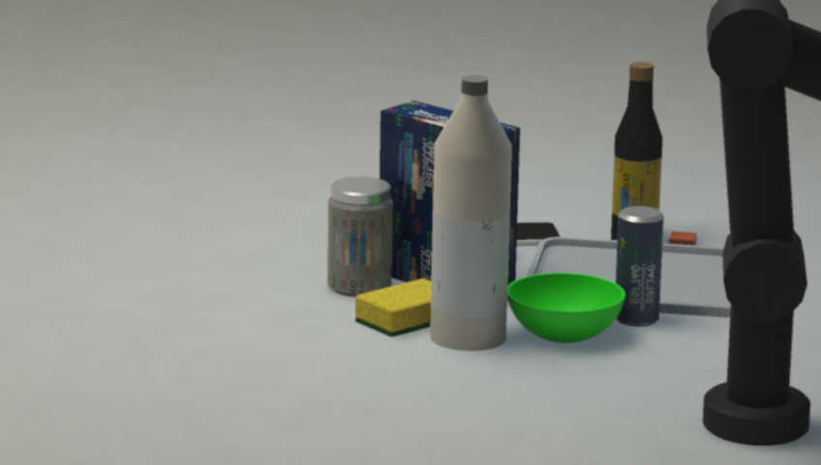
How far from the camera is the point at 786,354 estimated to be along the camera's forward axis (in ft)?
11.752

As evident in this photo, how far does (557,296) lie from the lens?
394.6 cm

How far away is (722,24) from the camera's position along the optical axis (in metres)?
3.445

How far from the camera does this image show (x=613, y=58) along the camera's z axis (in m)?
5.068

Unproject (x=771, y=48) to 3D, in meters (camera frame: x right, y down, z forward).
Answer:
(0.371, -0.189, 3.449)

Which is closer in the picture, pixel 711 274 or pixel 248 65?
pixel 711 274

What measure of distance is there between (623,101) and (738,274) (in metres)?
1.339

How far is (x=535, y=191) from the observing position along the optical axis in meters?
4.425

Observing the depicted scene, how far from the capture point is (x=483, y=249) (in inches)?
149.77

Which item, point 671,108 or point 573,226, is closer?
point 573,226

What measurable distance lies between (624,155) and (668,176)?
0.338 metres

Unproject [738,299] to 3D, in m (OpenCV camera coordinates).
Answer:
(0.346, 0.071, 3.536)

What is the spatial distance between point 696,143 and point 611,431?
1.106m

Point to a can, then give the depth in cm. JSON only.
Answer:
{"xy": [639, 264], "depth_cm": 390.1}

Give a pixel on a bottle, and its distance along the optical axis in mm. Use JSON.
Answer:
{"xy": [471, 225], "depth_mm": 3793}

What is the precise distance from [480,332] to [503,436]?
26.6 cm

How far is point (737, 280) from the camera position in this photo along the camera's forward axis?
3.530 metres

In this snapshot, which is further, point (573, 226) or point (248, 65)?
point (248, 65)

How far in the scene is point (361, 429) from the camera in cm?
360.1
